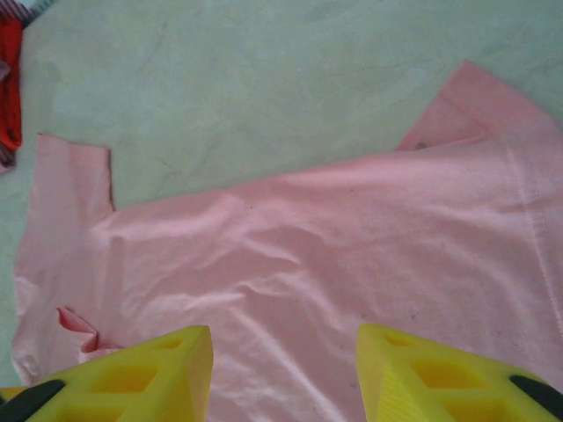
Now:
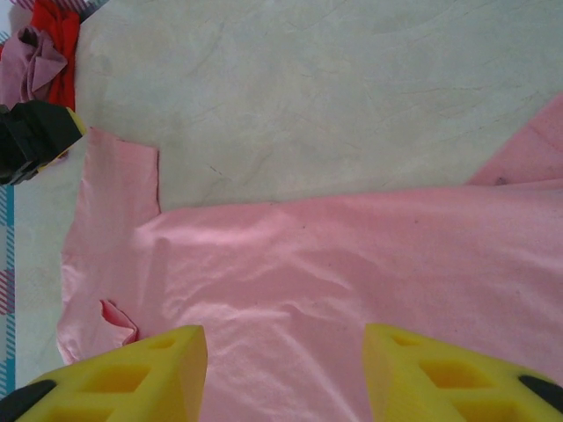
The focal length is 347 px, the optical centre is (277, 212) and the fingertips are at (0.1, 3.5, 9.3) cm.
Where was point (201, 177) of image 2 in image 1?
[152, 172]
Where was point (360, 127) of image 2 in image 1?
[297, 110]
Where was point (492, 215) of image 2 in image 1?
[415, 177]
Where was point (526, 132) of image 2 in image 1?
[438, 101]
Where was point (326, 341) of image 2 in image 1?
[280, 316]
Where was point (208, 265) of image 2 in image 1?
[164, 258]
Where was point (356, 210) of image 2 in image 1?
[298, 186]
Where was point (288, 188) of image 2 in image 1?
[236, 173]
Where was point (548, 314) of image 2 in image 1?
[468, 261]
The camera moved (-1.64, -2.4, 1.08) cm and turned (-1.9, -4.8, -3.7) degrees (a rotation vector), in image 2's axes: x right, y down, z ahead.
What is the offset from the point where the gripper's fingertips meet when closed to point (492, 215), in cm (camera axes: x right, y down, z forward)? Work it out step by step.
Same point in image 1: (415, 177)
Lens distortion: small
Without the rotation = (415, 177) rotated by (1.9, 4.8, 3.7) degrees = (453, 174)
Parallax in y = 174 - 215 = -41 px
Pixels from centre = 174 - 212 = -38 px
Depth = (focal length * move down - pixels from centre * move ahead) / parallax = (347 * (-2.4) - (-38) * 1.08) / (-41) = (-832.8 - (-41.04)) / (-41) = -791.76 / (-41) = 19.3 cm
Right of the camera = (x - centre x) * depth / focal length = (492 - 277) * 19.3 / 347 = 12.0 cm
Down from the camera = (y - centre y) * depth / focal length = (215 - 212) * 19.3 / 347 = 0.2 cm
Offset = (right, down, depth) - fingertips = (12.0, 0.2, 19.3) - (0.1, 3.5, 9.3) = (11.9, -3.3, 10.0) cm
Between the fingers? no
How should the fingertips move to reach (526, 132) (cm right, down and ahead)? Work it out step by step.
Same point in image 1: (438, 101)
Lens distortion: small
Without the rotation = (438, 101) rotated by (1.9, 4.8, 3.7) degrees = (485, 95)
Parallax in x = 485 - 526 = -41 px
Pixels from centre = 485 - 277 = 208 px
Depth = (focal length * move right - pixels from centre * move ahead) / parallax = (347 * (-1.64) - 208 * 1.08) / (-41) = (-569.08 - 224.64) / (-41) = -793.72 / (-41) = 19.4 cm
Right of the camera ≈ 14.1 cm
Down from the camera ≈ -4.5 cm
Offset = (right, down, depth) - fingertips = (14.1, -4.5, 19.4) - (0.1, 3.5, 9.3) = (14.0, -8.0, 10.1) cm
Between the fingers? no
